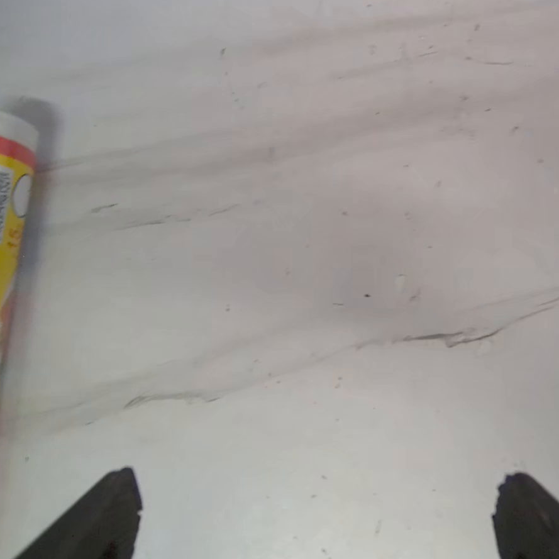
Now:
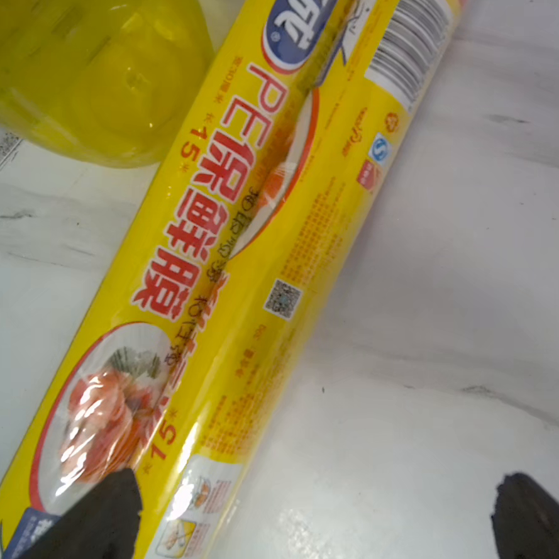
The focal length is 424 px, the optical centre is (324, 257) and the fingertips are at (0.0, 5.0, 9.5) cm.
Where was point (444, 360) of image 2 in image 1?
[107, 391]
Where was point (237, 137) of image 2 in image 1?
out of view
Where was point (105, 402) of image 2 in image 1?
out of view
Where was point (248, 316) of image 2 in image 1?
out of view
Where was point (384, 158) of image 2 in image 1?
out of view
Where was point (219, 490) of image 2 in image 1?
out of view
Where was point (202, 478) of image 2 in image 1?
out of view
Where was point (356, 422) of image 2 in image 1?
[57, 469]
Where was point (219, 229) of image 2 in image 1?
out of view
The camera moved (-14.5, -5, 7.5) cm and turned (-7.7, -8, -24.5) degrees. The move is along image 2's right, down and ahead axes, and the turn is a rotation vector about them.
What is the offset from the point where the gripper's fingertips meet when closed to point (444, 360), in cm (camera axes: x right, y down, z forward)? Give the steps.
Match in image 1: (107, 391)
Lens distortion: small
With the camera's turn undone = (107, 391) rotated by (7.7, 8, 24.5) degrees = (158, 245)
Parallax in x = 158 - 444 = -286 px
Pixels from centre = 158 - 324 = -166 px
Depth = (focal length · move right - pixels from centre · move ahead) / parallax = (424 · (-14.5) - (-166) · 7.5) / (-286) = (-6148 - (-1245)) / (-286) = -4903 / (-286) = 17.1 cm
Right of the camera ≈ 4.9 cm
Down from the camera ≈ 3.9 cm
Offset = (right, down, depth) - fingertips = (4.9, 3.9, 17.1) - (0.0, 5.0, 9.5) = (4.9, -1.1, 7.6) cm
Would the fingertips close on that exact spot? no
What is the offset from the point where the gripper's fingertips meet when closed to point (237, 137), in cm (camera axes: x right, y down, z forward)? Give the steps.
Match in image 1: out of view, so can't triangulate
Depth ≈ 15.2 cm
Right of the camera ≈ -3.1 cm
Down from the camera ≈ -4.0 cm
Offset = (right, down, depth) - fingertips = (-3.1, -4.0, 15.2) - (0.0, 5.0, 9.5) = (-3.1, -9.0, 5.7) cm
Would the fingertips close on that exact spot? no
